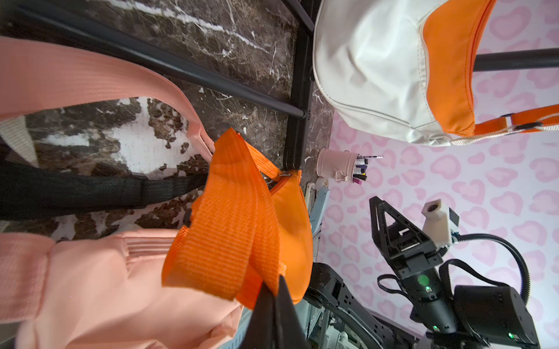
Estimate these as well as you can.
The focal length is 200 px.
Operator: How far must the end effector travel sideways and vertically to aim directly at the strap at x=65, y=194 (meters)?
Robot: Left by 0.151 metres / up by 0.012 metres.
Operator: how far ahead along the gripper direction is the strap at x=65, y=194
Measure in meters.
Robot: Approximately 0.058 metres.
